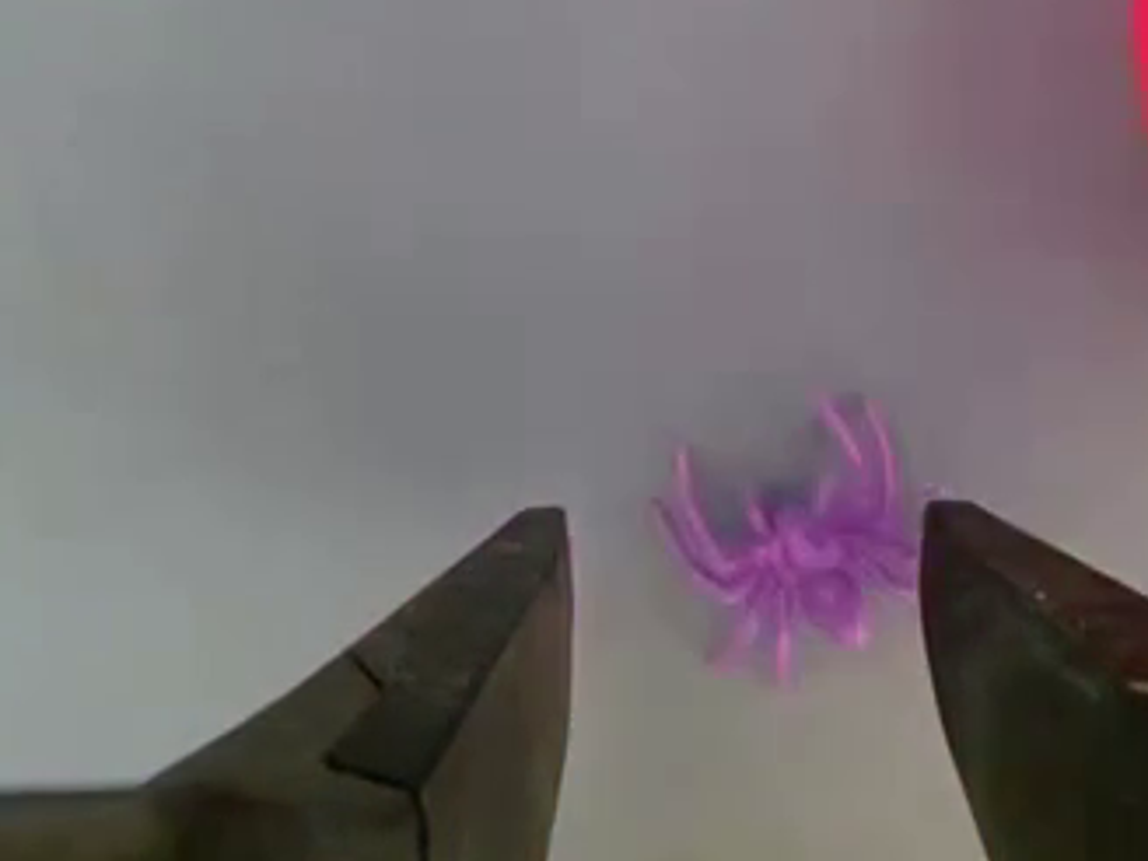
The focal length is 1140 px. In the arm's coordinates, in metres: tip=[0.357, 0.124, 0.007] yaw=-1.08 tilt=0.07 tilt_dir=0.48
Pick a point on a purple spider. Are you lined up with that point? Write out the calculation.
Purple spider: pixel (796, 544)
Spot straight below the gripper: (728, 528)
Offset right in the image ≈ 0.008 m
Offset up in the image ≈ -0.003 m
Image right, in the arm's axes = (cos(yaw), sin(yaw)) = (cos(-1.08), sin(-1.08)) = (0.471, -0.882)
Image up, in the arm's axes = (-sin(yaw), cos(yaw)) = (0.882, 0.471)
Move = offset right × image right + offset up × image up = 0.008 × (0.471, -0.882) + (-0.003) × (0.882, 0.471) = (0.001, -0.008) m
Goal = tip + move = (0.357, 0.124) + (0.001, -0.008) = (0.358, 0.116) m
Distance to move = √(0.001² + (-0.008)²) = 0.008 m
Lined up (within 0.02 m)? 0.008 < 0.02, so yes
